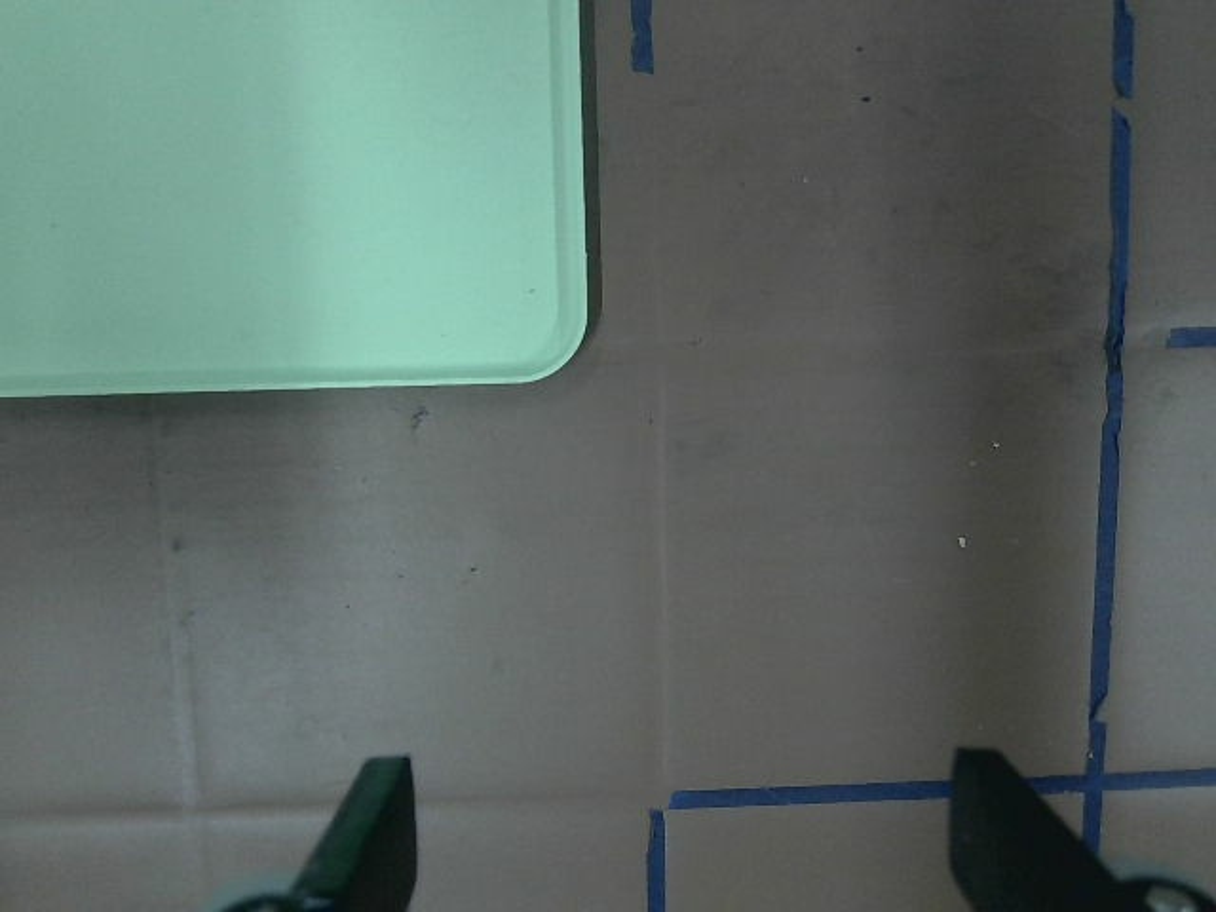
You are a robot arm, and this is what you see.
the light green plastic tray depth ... 43cm.
